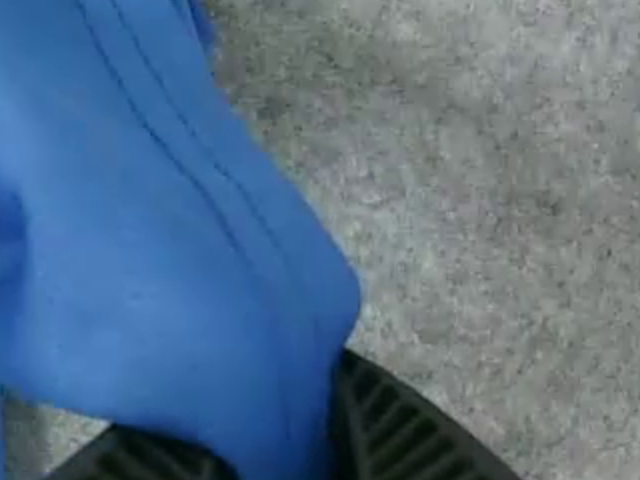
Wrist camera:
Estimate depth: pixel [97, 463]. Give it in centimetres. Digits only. 10.4
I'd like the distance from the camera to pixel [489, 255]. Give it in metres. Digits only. 0.255
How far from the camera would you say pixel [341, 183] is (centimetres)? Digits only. 24.4
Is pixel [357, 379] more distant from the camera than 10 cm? Yes
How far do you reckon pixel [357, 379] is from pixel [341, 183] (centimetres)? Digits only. 12.6
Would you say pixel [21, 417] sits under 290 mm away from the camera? Yes
